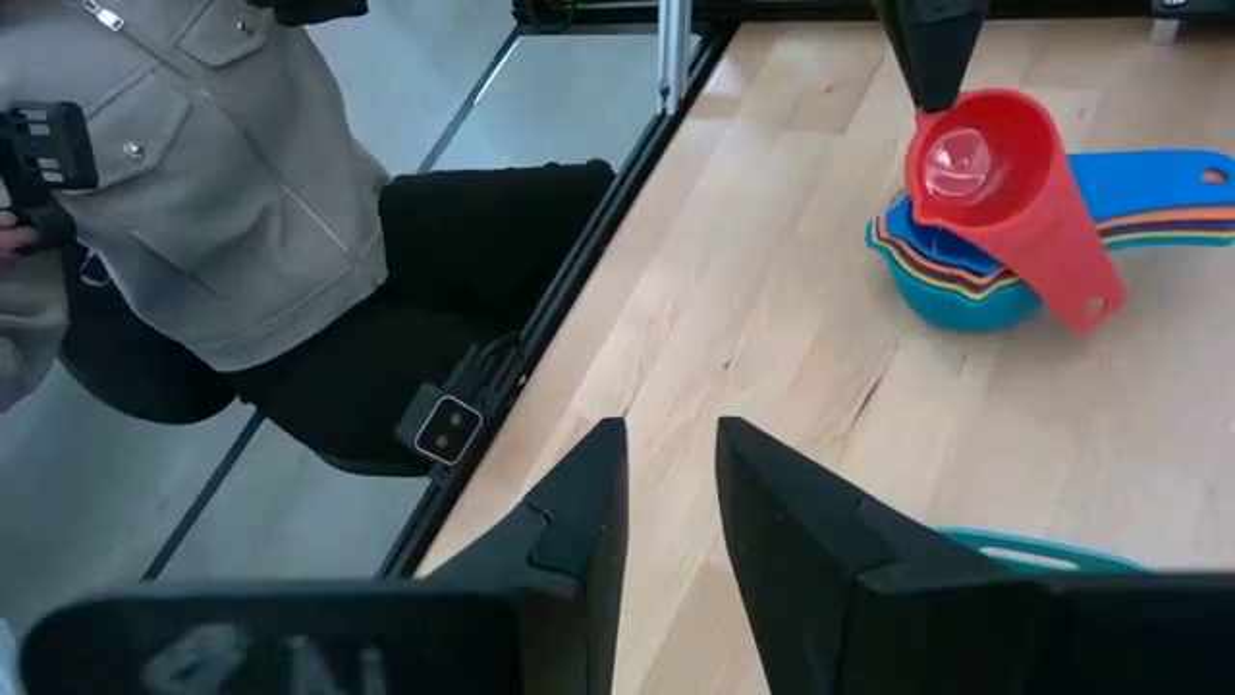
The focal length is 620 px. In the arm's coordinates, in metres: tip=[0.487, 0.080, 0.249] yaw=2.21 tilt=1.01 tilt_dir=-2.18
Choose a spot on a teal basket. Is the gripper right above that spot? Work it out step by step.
Teal basket: at (1027, 553)
Going straight down, the gripper lands at: (870, 636)
Gap right in the picture ≈ 0.071 m
Gap up in the picture ≈ 0.021 m
Picture right, in the arm's axes = (cos(yaw), sin(yaw)) = (cos(2.21), sin(2.21)) = (-0.597, 0.803)
Picture up, in the arm's axes = (-sin(yaw), cos(yaw)) = (-0.803, -0.597)
Move = gap right * picture right + gap up * picture up = 0.071 * (-0.597, 0.803) + 0.021 * (-0.803, -0.597) = (-0.059, 0.044) m
Goal = tip + move = (0.487, 0.080) + (-0.059, 0.044) = (0.428, 0.124) m
Length of the move = sqrt((-0.059)^2 + 0.044^2) = 0.074 m
Lined up (within 0.02 m)? 0.074 >= 0.02, so no
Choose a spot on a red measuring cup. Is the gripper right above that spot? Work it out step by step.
Red measuring cup: at (988, 174)
Going straight down, the gripper lands at: (870, 636)
Gap right in the picture ≈ 0.099 m
Gap up in the picture ≈ 0.169 m
Picture right, in the arm's axes = (cos(yaw), sin(yaw)) = (cos(2.21), sin(2.21)) = (-0.597, 0.803)
Picture up, in the arm's axes = (-sin(yaw), cos(yaw)) = (-0.803, -0.597)
Move = gap right * picture right + gap up * picture up = 0.099 * (-0.597, 0.803) + 0.169 * (-0.803, -0.597) = (-0.195, -0.021) m
Goal = tip + move = (0.487, 0.080) + (-0.195, -0.021) = (0.292, 0.059) m
Length of the move = sqrt((-0.195)^2 + (-0.021)^2) = 0.196 m
Lined up (within 0.02 m)? 0.196 >= 0.02, so no
